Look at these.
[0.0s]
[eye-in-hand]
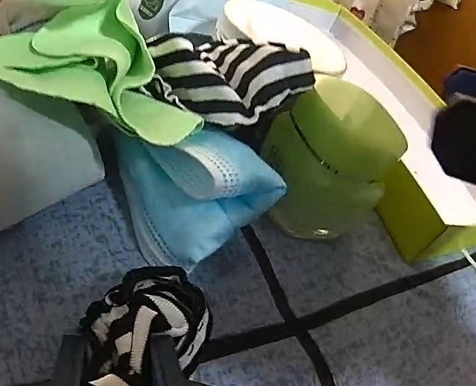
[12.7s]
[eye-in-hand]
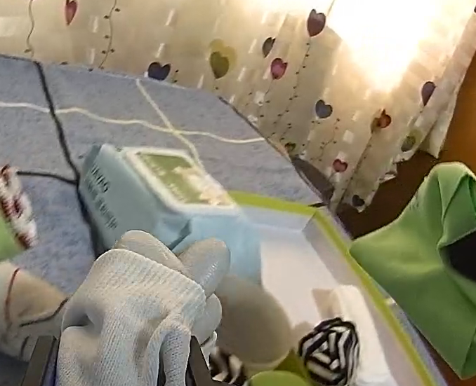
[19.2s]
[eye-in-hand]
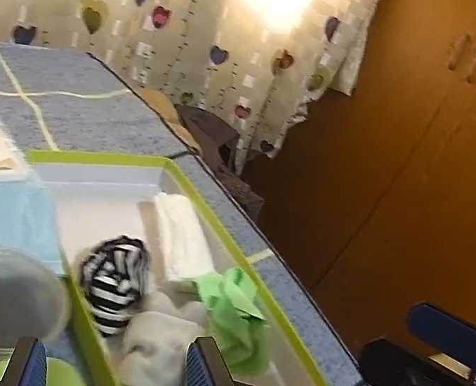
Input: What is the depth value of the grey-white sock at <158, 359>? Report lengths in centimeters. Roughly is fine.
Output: 23 cm
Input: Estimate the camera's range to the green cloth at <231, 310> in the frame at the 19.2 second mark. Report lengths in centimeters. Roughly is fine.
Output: 30 cm
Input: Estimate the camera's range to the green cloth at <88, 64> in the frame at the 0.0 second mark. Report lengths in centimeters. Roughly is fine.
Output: 14 cm
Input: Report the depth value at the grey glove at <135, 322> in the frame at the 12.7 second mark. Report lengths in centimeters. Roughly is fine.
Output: 10 cm
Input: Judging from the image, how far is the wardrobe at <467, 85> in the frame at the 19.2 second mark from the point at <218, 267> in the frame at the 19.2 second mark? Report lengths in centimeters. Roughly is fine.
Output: 82 cm
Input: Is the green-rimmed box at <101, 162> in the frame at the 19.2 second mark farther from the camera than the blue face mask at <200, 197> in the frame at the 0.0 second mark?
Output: yes
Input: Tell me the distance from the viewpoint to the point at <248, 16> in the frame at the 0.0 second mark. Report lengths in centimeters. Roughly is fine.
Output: 21 cm
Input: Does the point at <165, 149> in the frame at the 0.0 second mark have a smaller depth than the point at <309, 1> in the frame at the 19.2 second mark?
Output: yes
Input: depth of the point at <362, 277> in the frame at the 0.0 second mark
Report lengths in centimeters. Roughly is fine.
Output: 20 cm
